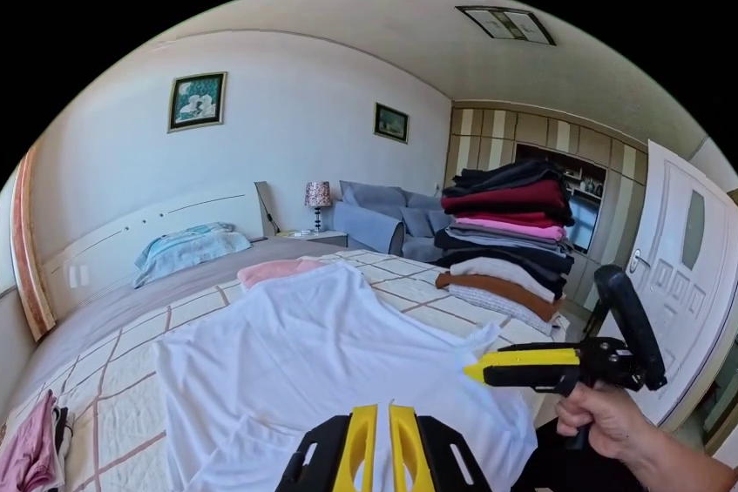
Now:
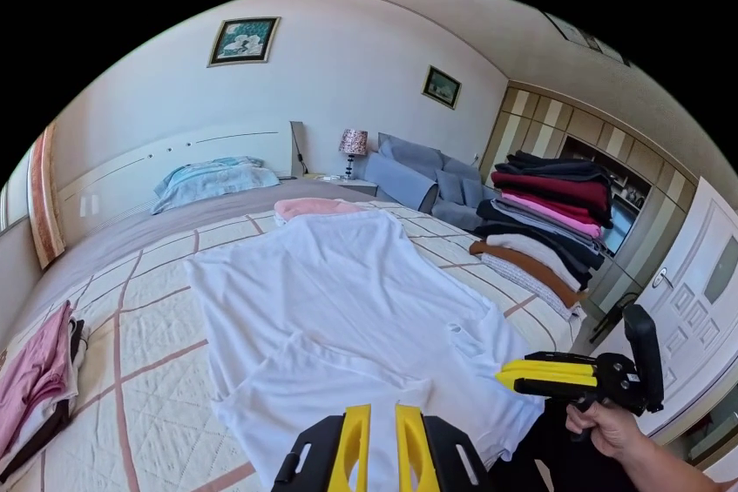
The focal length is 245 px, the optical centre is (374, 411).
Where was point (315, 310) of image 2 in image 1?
[268, 386]
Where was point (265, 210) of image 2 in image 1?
[234, 278]
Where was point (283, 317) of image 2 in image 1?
[236, 399]
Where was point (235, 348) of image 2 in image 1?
[192, 438]
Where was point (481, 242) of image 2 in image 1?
[446, 273]
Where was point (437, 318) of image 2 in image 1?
[397, 371]
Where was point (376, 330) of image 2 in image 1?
[329, 399]
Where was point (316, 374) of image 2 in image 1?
[264, 461]
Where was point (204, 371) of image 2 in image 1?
[164, 464]
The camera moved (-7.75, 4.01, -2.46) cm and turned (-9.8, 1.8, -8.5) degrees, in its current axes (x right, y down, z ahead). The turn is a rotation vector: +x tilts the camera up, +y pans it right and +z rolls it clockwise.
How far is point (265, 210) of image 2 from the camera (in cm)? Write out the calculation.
Match in image 1: (234, 278)
Lens distortion: too large to triangulate
Depth ≈ 79.6 cm
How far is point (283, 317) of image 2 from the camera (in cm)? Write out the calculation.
Match in image 1: (236, 399)
Lens distortion: too large to triangulate
Depth ≈ 37.4 cm
